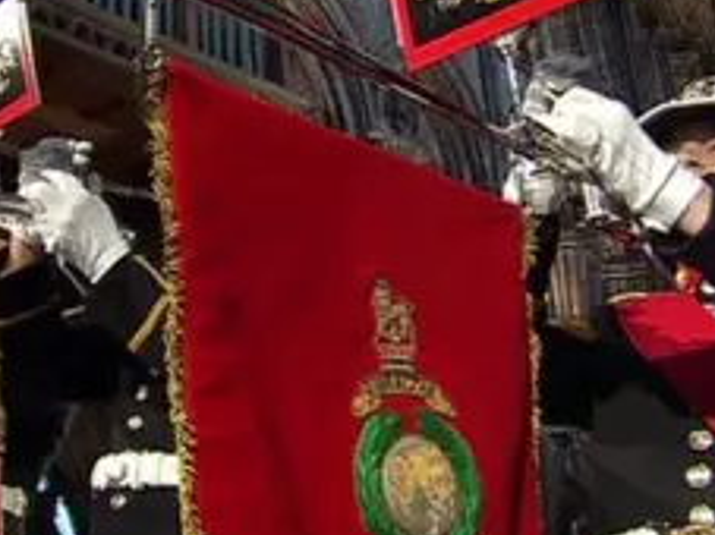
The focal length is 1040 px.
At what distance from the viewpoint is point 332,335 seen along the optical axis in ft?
4.35

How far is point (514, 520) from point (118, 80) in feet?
13.5

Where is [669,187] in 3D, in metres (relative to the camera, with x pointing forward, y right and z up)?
(1.37, 0.35, 0.10)

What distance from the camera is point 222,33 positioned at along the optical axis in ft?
20.3

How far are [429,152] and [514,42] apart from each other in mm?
9361

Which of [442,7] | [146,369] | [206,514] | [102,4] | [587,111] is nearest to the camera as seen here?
[206,514]

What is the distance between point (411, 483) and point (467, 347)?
0.82 ft

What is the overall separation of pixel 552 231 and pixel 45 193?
903 mm

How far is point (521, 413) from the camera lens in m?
1.59

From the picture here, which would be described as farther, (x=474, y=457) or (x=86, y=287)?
(x=86, y=287)

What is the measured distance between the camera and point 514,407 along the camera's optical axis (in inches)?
62.3

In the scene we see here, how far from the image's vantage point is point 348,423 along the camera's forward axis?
4.29 feet

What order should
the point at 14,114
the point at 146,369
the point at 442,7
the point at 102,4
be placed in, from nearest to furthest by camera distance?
1. the point at 442,7
2. the point at 146,369
3. the point at 14,114
4. the point at 102,4

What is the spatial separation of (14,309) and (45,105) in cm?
260

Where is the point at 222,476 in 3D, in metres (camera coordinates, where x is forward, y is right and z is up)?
(1.13, -0.15, -0.23)

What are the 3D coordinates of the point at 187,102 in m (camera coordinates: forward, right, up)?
(1.19, -0.19, 0.19)

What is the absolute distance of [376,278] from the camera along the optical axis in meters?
1.41

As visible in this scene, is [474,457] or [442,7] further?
[442,7]

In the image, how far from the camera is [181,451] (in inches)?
44.3

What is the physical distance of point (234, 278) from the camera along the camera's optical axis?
1204 mm

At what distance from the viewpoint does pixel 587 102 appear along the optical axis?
1.33 meters

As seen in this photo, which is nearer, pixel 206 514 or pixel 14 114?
pixel 206 514

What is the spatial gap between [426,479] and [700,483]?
0.41 m
